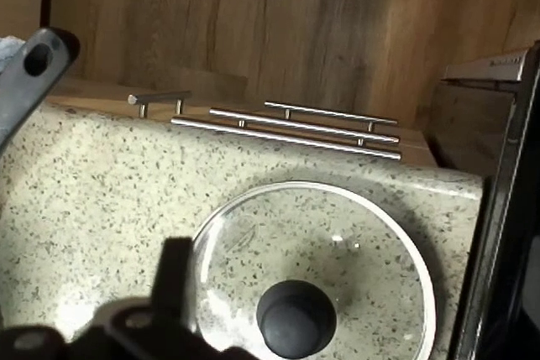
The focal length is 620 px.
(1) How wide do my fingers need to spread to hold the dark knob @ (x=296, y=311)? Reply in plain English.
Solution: 5.1 cm
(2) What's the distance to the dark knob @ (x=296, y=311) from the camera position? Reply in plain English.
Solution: Depth: 40.8 cm.
